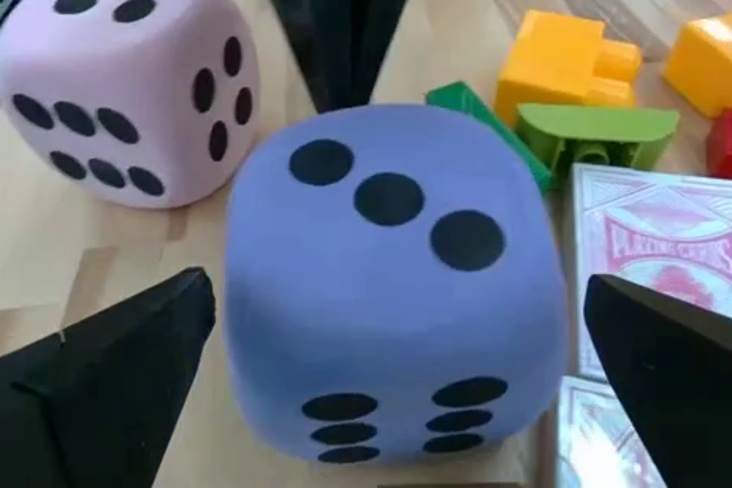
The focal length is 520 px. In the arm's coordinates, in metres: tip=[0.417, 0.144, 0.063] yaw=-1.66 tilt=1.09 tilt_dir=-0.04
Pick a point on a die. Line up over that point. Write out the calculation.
Die: at (390, 290)
Spot straight below the gripper: (401, 293)
Offset right in the picture ≈ -0.002 m
Offset up in the picture ≈ 0.001 m
Picture right, in the arm's axes = (cos(yaw), sin(yaw)) = (cos(-1.66), sin(-1.66)) = (-0.089, -0.996)
Picture up, in the arm's axes = (-sin(yaw), cos(yaw)) = (0.996, -0.089)
Move = offset right × picture right + offset up × picture up = -0.002 × (-0.089, -0.996) + 0.001 × (0.996, -0.089) = (0.001, 0.002) m
Target = tip + move = (0.417, 0.144) + (0.001, 0.002) = (0.418, 0.146) m
Distance to move = √(0.001² + 0.002²) = 0.002 m
Lined up already (within 0.02 m)? 0.002 < 0.02, so yes
